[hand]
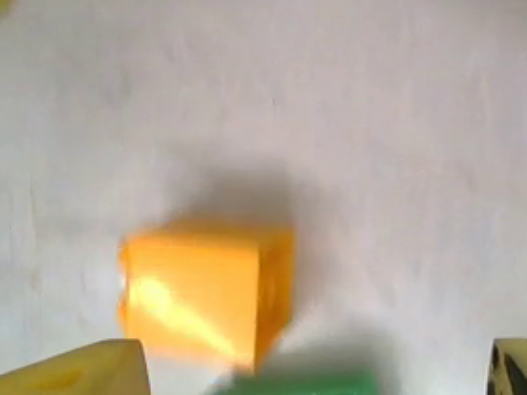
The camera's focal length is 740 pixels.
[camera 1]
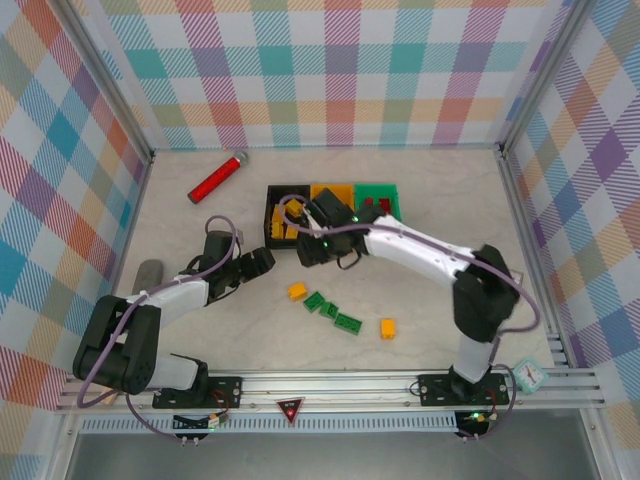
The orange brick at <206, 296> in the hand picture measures 0.048 m across.
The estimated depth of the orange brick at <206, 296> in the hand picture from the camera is 0.196 m.
